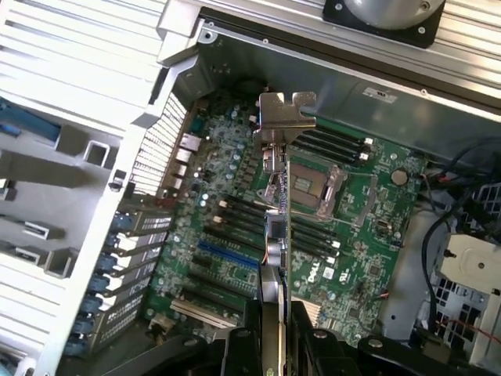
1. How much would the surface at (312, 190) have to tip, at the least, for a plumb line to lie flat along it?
Roughly 88°.
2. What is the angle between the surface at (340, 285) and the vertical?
Roughly 88°.
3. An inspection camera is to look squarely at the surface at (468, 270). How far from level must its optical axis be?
Roughly 86°.
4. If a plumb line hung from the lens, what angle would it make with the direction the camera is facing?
Roughly 9°.
